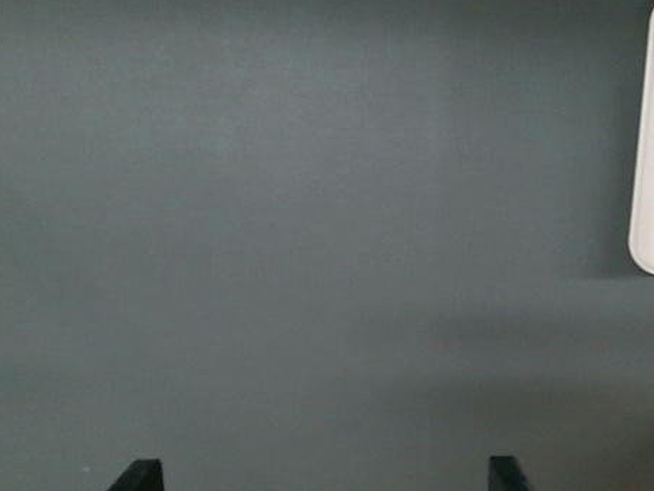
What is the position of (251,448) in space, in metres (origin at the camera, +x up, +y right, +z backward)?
(-0.224, -0.082, -0.605)

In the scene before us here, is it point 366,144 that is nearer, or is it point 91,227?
point 366,144

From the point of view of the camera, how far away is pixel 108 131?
58.5 cm

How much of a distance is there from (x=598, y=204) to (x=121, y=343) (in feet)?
1.689

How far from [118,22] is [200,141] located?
13.7 cm

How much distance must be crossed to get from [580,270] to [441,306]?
14.2 cm

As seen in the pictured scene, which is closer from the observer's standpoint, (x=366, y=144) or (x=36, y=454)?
(x=366, y=144)

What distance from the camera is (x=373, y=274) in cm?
56.4

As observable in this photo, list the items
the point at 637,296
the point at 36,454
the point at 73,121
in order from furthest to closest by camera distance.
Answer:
the point at 36,454 → the point at 73,121 → the point at 637,296

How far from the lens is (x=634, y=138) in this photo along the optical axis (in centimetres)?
51.6

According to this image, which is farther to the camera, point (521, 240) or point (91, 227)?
point (91, 227)

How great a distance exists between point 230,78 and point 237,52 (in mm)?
25

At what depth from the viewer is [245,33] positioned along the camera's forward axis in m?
0.555

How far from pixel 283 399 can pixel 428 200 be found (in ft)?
0.855

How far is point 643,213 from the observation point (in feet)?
1.705

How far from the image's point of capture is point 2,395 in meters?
0.636

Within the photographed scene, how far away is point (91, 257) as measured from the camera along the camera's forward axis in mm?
603

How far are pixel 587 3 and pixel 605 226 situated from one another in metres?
0.206

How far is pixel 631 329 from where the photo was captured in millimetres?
535

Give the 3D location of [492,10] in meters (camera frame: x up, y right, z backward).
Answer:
(0.217, 0.155, -0.522)

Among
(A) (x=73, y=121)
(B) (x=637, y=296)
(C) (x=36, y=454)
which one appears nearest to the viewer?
(B) (x=637, y=296)

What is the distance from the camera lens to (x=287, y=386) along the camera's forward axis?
591mm

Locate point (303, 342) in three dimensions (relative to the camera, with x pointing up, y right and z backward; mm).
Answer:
(-102, -24, -583)
